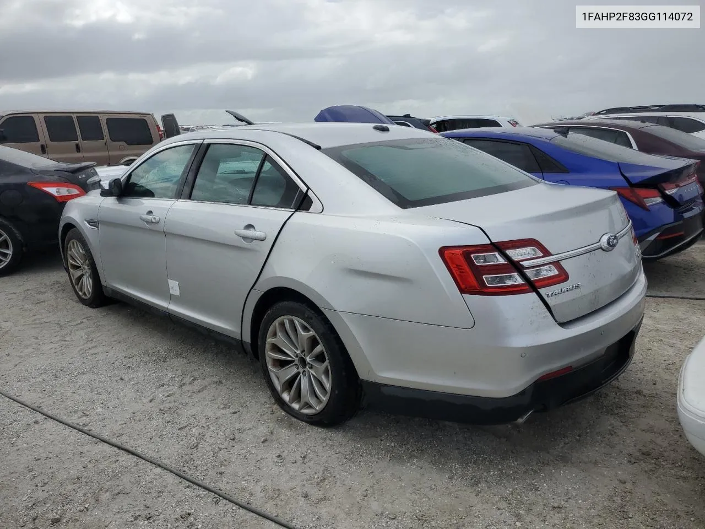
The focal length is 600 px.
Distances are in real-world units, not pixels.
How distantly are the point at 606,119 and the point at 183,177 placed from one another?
715 cm

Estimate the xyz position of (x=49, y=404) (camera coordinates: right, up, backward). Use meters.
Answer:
(-1.77, -0.82, -3.52)

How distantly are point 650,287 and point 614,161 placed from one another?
116cm

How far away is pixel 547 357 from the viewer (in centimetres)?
238

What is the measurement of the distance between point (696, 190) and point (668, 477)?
11.8 ft

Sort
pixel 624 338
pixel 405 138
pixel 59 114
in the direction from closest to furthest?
pixel 624 338 < pixel 405 138 < pixel 59 114

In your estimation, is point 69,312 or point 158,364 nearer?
point 158,364

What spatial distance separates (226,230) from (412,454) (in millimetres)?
1538

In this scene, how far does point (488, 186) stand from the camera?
3.11 m

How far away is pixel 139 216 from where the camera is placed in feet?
13.3

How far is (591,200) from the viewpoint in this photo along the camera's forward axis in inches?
111

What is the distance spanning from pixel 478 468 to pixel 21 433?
2384 millimetres

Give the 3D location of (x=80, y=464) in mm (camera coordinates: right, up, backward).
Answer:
(-1300, -957, -2883)

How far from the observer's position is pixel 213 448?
2.97m

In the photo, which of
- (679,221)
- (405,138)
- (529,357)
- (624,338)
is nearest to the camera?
(529,357)

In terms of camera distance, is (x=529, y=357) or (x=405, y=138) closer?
(x=529, y=357)

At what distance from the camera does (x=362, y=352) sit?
2.68 meters

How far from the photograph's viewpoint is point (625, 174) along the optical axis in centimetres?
506

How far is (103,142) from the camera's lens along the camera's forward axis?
1190cm

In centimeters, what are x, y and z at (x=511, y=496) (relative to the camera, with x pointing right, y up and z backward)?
(66, -97, -251)

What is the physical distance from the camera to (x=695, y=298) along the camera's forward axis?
4902 millimetres

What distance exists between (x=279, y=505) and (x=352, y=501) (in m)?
0.31

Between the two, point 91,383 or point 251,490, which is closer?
point 251,490
